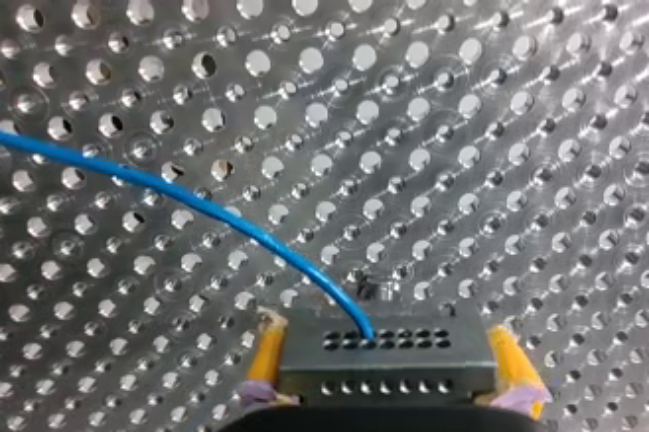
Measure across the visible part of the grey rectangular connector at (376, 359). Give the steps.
Physical size ≈ 4.2 cm
Edges: (277, 359), (492, 359)
Size in the image = 492 − 277 = 215 px
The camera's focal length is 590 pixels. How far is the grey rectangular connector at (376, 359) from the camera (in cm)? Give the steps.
Depth = focal length × physical size / size in the image = 590 × 4.2 / 215 = 11.5 cm
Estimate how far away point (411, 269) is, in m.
0.26
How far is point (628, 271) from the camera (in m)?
0.26
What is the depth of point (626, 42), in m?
0.22
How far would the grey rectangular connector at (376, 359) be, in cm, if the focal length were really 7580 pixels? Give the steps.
Depth = focal length × physical size / size in the image = 7580 × 4.2 / 215 = 148.1 cm
